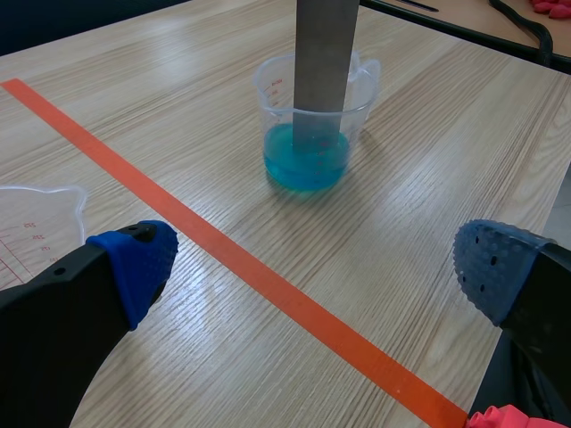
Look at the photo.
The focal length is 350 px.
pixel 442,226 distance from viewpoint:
11in.
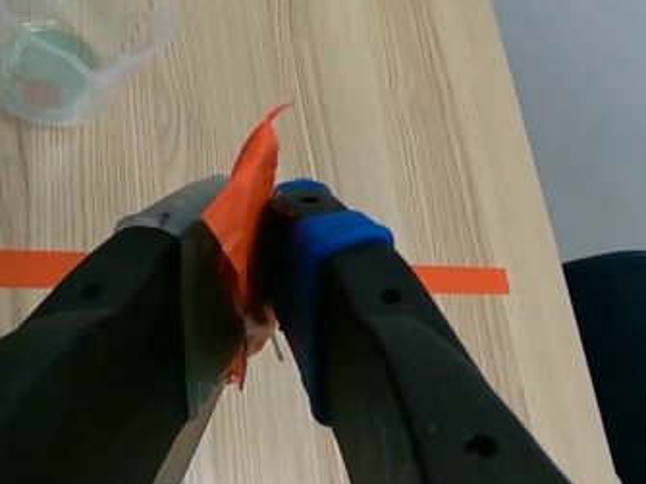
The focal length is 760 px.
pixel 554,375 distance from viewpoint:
22in.
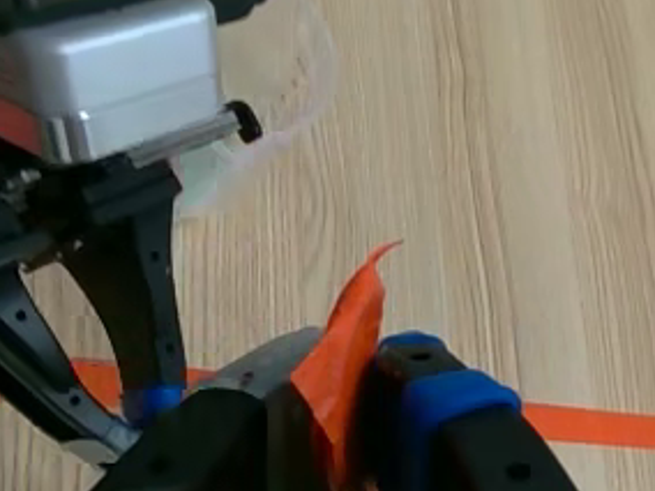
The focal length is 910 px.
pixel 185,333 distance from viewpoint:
16in.
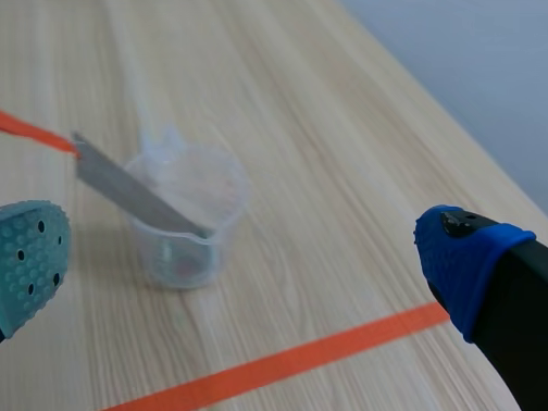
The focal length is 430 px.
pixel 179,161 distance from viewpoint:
14in.
